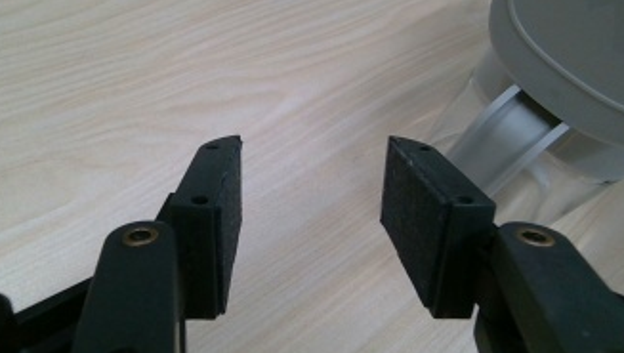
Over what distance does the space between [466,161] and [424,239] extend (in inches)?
3.06

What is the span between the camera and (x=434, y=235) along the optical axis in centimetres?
8.6

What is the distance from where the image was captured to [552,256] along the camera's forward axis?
0.07 metres

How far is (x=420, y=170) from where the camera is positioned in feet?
0.31

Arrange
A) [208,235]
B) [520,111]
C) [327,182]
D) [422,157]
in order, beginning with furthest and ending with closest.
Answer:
[327,182] > [520,111] > [422,157] > [208,235]

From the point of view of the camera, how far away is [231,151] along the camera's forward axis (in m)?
0.11

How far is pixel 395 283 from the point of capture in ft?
0.64

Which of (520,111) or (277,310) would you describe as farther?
(277,310)

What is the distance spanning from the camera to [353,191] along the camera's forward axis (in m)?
0.22

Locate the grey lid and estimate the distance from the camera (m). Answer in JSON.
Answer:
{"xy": [605, 29], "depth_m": 0.118}

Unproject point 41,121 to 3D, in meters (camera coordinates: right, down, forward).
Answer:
(-0.136, -0.028, 0.198)

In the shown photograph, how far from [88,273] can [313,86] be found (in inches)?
6.35

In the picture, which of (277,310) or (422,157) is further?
(277,310)

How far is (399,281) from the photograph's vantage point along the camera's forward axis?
0.640ft

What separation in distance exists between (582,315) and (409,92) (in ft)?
0.75

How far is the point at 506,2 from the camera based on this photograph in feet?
0.44

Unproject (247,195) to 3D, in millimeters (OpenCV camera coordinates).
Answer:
(-32, 9, 202)

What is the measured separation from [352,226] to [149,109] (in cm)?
12.3
